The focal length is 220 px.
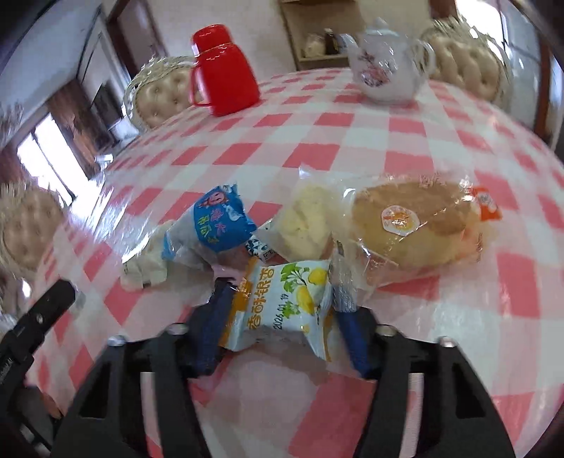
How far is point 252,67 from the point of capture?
957mm

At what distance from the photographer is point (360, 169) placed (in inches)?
8.00

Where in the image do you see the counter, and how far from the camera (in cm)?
(441,317), 10.0 cm

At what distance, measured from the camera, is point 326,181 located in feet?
0.66

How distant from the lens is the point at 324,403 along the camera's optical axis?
0.291 feet

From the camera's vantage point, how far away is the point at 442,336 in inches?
3.66

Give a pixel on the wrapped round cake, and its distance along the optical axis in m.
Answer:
(413,225), 0.099 m

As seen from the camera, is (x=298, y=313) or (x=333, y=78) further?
(x=333, y=78)

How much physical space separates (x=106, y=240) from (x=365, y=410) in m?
0.35

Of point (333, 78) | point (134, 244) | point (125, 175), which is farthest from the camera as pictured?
point (333, 78)

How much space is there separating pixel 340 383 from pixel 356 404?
0.02 m

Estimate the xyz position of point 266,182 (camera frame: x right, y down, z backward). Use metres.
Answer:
(-0.018, -0.053, -0.222)

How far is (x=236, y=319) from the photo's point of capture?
0.330 feet

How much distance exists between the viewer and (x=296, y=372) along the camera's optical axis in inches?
4.10

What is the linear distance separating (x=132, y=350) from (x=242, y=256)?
0.336 feet

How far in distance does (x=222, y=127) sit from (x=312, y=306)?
0.40 meters

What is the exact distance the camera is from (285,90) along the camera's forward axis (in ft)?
1.59

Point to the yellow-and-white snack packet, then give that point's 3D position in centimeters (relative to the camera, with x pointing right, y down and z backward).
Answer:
(282, 307), at (-0.1, 3.3, -9.4)

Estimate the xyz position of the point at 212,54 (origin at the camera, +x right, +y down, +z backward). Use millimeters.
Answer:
(-157, -397, -337)

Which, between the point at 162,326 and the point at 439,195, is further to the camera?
the point at 162,326

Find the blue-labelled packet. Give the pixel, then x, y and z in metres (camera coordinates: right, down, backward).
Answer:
[211, 222], at (-0.048, -0.008, -0.138)
